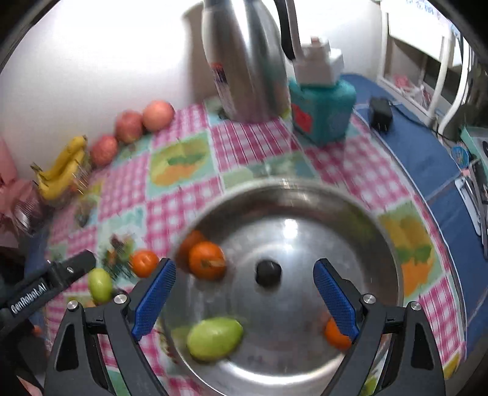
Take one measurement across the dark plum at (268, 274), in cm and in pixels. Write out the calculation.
Actual span: about 2.4 cm
Edges: (255, 273), (281, 275)
Span in the image = sqrt((281 - 255)^2 + (275 - 273)^2) = 26 px
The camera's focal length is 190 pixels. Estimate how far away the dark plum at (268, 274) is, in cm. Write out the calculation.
Depth = focal length * actual span / span in the image = 190 * 2.4 / 26 = 17.5 cm
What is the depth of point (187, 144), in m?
0.301
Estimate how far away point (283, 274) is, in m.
0.177
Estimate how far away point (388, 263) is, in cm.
13.2
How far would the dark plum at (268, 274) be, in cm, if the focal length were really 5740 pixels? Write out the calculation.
Depth = focal length * actual span / span in the image = 5740 * 2.4 / 26 = 529.8 cm
